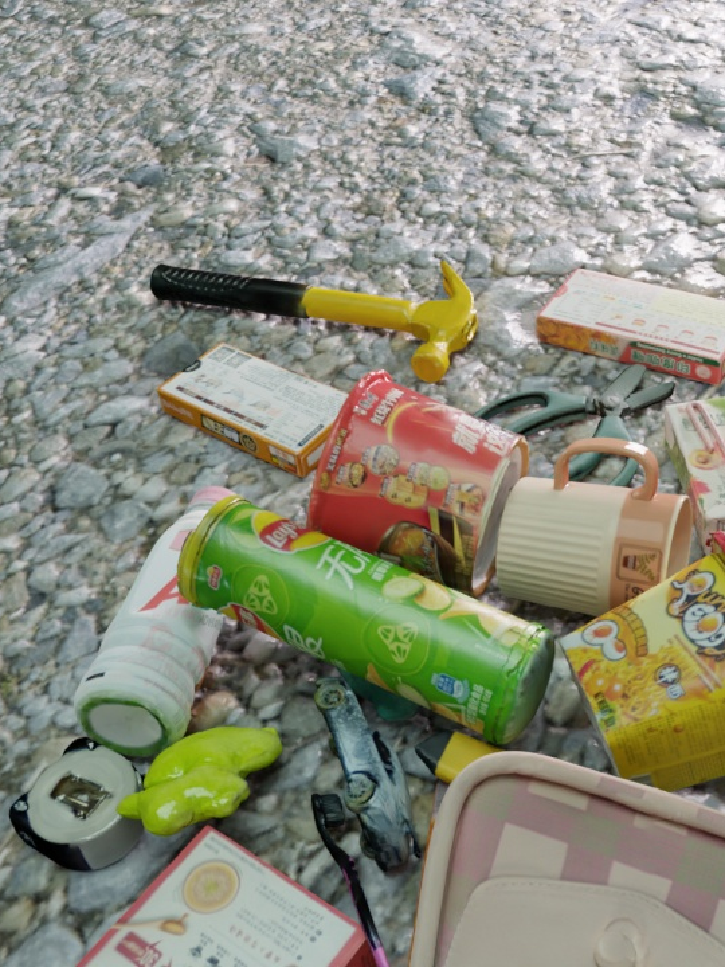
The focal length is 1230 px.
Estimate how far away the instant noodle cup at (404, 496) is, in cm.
79.4
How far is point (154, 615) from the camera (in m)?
0.753
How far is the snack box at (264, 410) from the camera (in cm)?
95.8
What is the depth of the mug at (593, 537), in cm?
76.4
